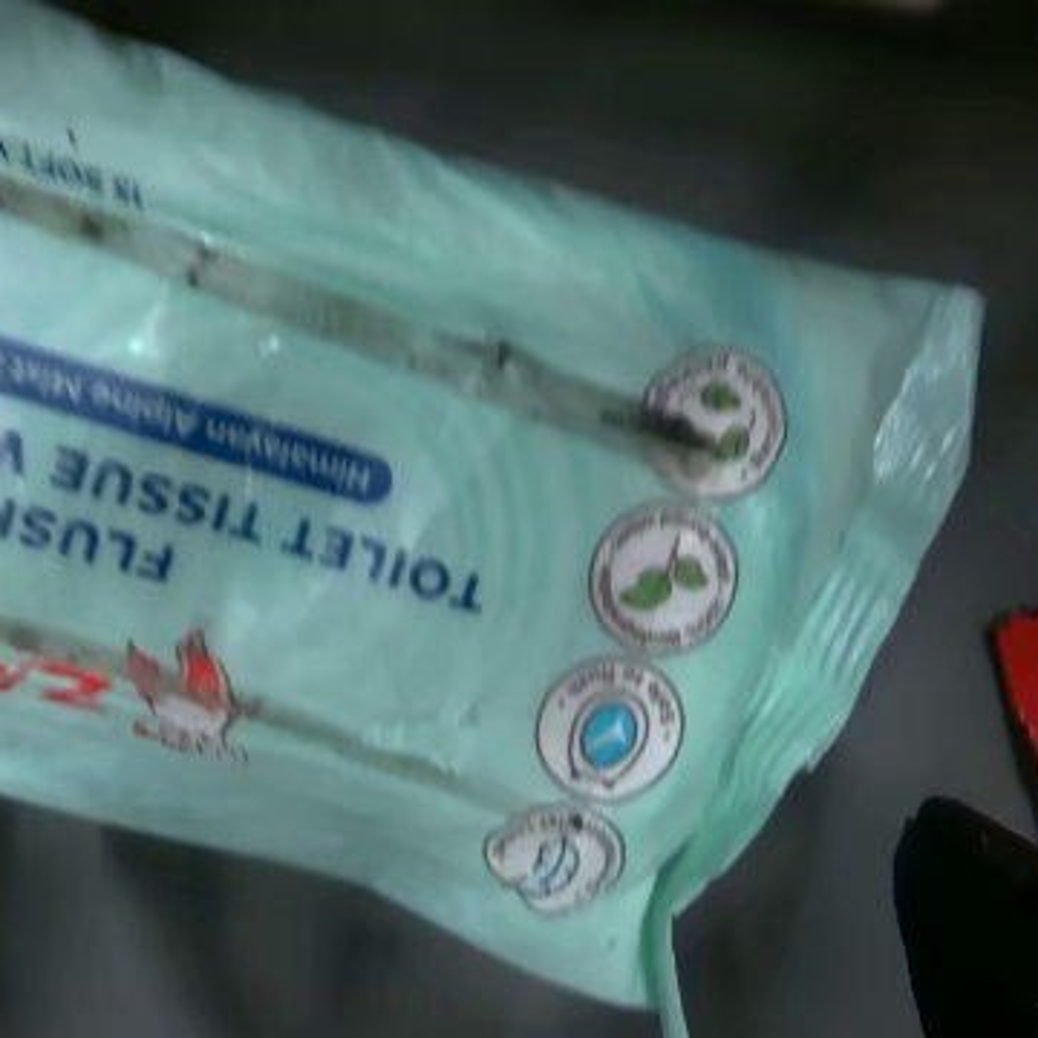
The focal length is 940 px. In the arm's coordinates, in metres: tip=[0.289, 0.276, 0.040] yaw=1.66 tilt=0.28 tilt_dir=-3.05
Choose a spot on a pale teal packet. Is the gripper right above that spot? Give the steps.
Pale teal packet: pixel (292, 500)
Where the gripper would land: (427, 852)
Error right in the image ≈ -0.013 m
Error up in the image ≈ 0.036 m
Image right, in the arm's axes = (cos(yaw), sin(yaw)) = (cos(1.66), sin(1.66)) = (-0.089, 0.996)
Image up, in the arm's axes = (-sin(yaw), cos(yaw)) = (-0.996, -0.089)
Move = error right · image right + error up · image up = -0.013 · (-0.089, 0.996) + 0.036 · (-0.996, -0.089) = (-0.035, -0.016) m
New position = tip + move = (0.289, 0.276) + (-0.035, -0.016) = (0.254, 0.260) m
Length of the move = √((-0.035)² + (-0.016)²) = 0.038 m
Lined up (within 0.02 m)? 0.038 ≥ 0.02, so no
